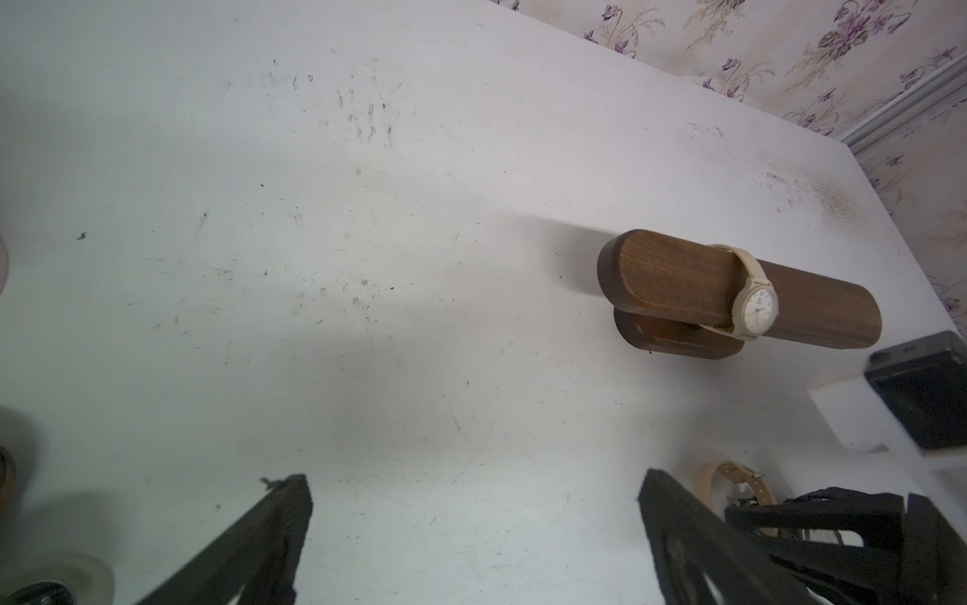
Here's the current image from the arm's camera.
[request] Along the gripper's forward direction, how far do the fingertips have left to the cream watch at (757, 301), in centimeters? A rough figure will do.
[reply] Approx. 13 cm.
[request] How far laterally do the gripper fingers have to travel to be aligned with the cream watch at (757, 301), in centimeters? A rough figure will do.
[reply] Right by 18 cm.
